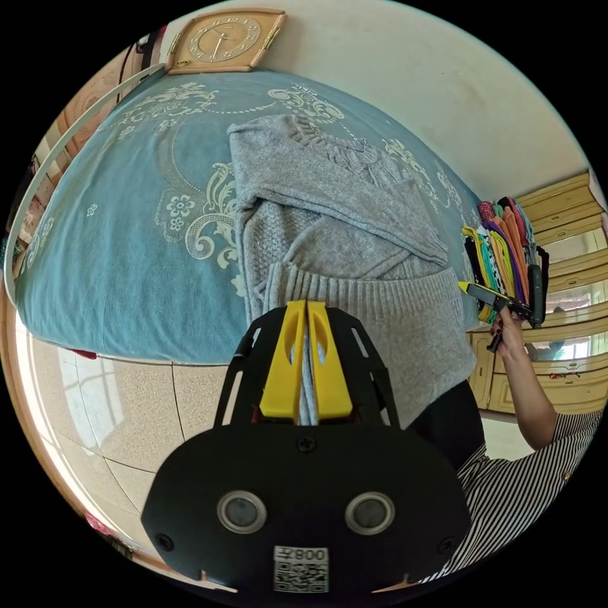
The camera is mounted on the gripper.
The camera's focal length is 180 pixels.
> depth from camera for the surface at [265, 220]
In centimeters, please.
15.4
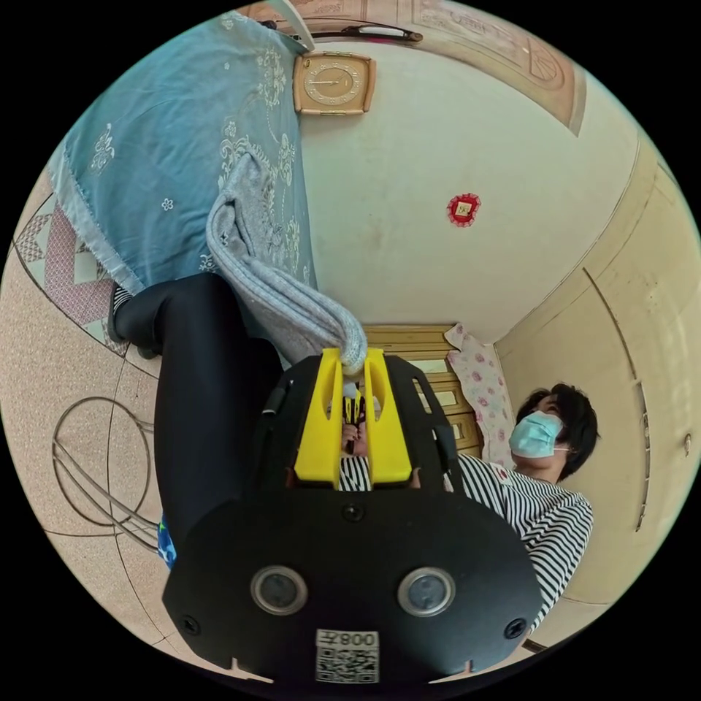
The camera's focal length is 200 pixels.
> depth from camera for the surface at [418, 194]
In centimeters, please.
77.9
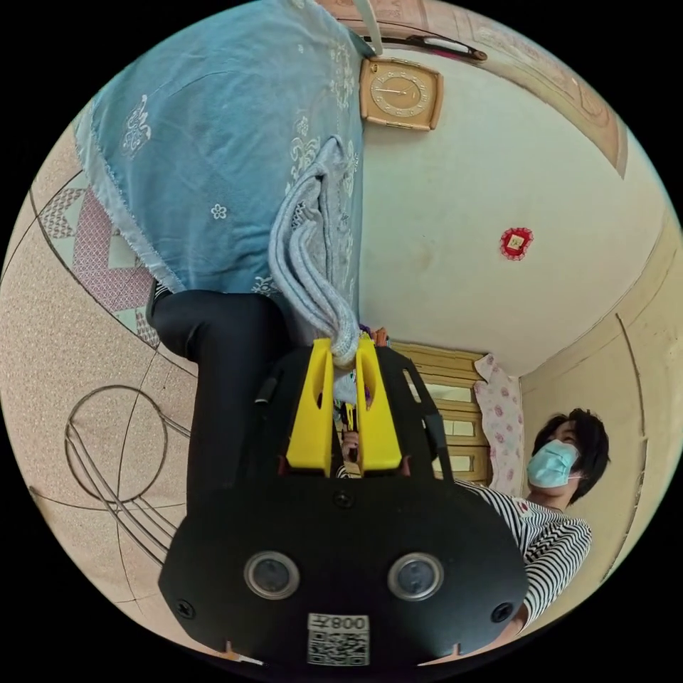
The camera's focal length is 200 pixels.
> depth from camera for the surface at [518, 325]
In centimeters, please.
117.2
